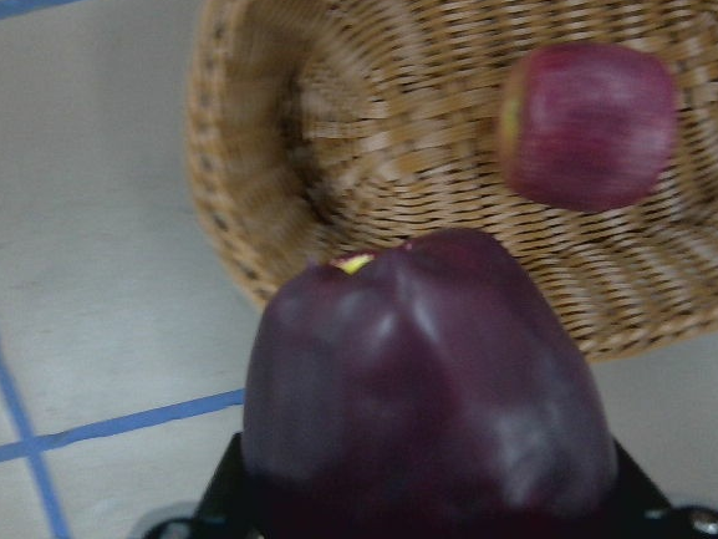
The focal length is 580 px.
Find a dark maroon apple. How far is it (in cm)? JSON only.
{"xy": [422, 390], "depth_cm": 11.5}
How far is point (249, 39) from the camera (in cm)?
25.0
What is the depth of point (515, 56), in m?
0.30
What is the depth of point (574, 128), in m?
0.24
